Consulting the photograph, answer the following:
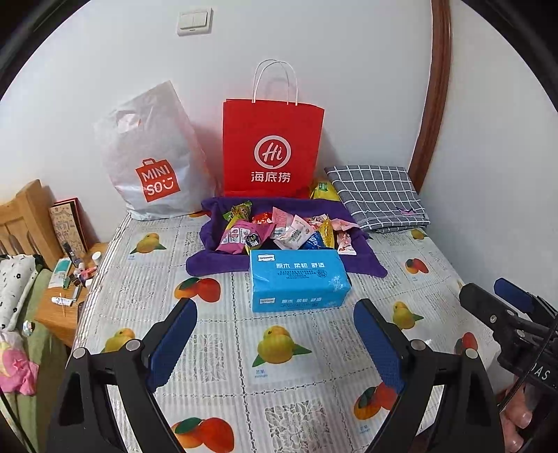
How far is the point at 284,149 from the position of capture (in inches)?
18.20

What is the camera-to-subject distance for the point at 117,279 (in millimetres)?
332

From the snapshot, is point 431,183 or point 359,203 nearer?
point 359,203

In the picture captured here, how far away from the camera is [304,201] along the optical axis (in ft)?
1.791

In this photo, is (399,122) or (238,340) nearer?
(238,340)

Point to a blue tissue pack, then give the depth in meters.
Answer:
(296, 278), 0.316 meters

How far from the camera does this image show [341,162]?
647 millimetres

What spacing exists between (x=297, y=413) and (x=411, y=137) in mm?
873

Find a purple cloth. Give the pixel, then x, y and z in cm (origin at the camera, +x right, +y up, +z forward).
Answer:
(206, 260), at (-12.0, -3.1, 36.0)

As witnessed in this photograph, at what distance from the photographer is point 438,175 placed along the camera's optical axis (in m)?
0.596

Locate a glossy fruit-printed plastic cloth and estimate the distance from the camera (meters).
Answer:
[289, 348], 0.286 meters

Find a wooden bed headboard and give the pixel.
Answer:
(24, 223)

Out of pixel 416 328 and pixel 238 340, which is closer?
pixel 238 340

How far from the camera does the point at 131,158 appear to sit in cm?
36.1

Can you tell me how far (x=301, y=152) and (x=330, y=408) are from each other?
1.664ft

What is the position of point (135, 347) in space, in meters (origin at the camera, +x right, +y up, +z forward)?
(-0.055, -0.041, 0.064)

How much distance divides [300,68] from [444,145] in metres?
0.565

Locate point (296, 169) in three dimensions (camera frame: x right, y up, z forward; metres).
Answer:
(0.051, 0.177, 0.503)

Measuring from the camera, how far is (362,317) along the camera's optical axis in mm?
101

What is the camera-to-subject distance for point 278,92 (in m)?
0.477

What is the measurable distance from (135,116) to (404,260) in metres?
0.665

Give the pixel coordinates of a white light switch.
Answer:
(194, 22)

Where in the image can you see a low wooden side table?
[53,314]
